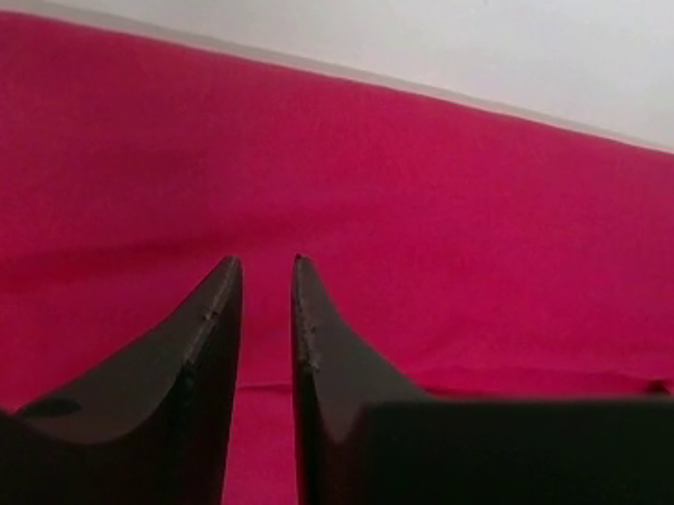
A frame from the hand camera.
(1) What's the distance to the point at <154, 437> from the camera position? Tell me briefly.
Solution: About 6.5 centimeters.
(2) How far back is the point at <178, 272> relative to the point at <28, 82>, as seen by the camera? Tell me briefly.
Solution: by 4.0 centimeters
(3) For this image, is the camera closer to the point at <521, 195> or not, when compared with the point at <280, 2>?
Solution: No
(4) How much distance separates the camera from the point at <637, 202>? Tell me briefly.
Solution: Roughly 30.7 centimeters from the viewpoint.
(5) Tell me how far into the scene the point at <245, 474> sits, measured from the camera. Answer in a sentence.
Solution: It's about 25.0 centimeters away.
